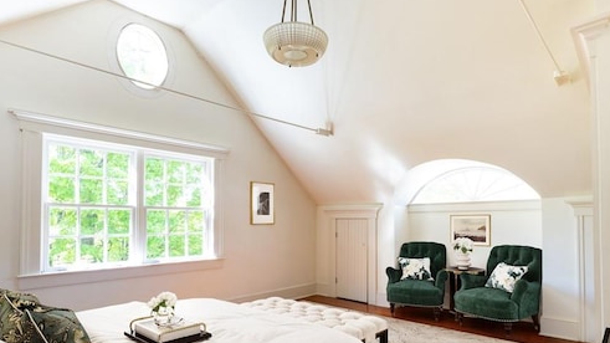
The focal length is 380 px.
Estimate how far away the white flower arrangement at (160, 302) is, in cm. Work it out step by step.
Edges: (147, 302), (177, 302)
Real size ≈ 16.7 cm
Size in pixels = 177 − 147 = 30 px
Depth = focal length × real size / size in pixels = 380 × 16.7 / 30 = 211.5 cm
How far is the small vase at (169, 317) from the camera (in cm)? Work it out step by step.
Edges: (153, 318), (182, 318)
Real size ≈ 16.3 cm
Size in pixels = 182 − 153 = 29 px
Depth = focal length × real size / size in pixels = 380 × 16.3 / 29 = 213.6 cm
